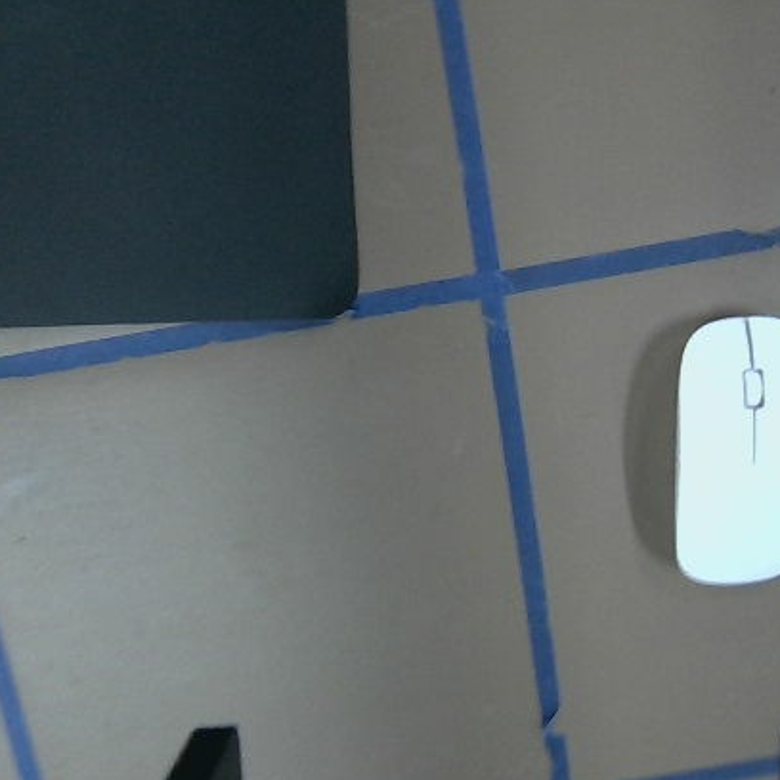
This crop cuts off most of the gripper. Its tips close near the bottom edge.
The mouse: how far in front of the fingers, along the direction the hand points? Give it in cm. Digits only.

20.0

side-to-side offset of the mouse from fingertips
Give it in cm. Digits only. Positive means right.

11.2

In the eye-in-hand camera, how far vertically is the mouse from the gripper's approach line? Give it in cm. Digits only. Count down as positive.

-1.9

